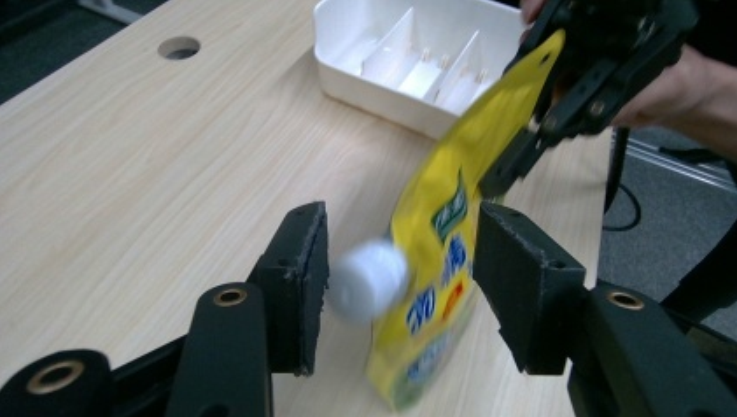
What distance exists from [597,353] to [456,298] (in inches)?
5.73

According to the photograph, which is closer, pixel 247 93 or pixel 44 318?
pixel 44 318

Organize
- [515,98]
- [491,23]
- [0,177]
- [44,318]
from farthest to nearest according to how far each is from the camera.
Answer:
[491,23] > [0,177] > [44,318] > [515,98]

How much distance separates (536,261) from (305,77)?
1.388 ft

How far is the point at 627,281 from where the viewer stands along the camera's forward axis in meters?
1.08

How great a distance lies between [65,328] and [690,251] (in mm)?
1502

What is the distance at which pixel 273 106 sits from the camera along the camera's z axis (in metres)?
0.42

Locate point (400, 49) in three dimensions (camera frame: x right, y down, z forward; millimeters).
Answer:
(38, -190, 455)

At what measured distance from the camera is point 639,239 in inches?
45.91

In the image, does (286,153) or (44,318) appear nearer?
(44,318)

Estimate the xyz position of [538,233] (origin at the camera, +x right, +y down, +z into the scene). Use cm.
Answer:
(3.8, 0.6, 8.5)

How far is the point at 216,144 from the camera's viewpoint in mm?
382

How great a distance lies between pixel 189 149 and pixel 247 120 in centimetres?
6.7

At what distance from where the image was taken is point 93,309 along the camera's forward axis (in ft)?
0.93

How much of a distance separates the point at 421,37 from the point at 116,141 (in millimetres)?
358

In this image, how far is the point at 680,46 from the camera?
189 mm

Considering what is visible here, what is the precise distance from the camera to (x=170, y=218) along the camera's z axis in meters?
0.33

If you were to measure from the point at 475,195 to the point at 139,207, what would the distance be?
11.46 inches

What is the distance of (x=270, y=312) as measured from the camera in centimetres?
7.4

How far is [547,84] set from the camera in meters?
0.22

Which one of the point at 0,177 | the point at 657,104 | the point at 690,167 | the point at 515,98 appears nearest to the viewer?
the point at 515,98

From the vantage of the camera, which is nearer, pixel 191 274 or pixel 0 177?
pixel 191 274

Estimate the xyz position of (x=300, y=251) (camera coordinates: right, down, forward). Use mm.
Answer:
(-14, 9, 80)
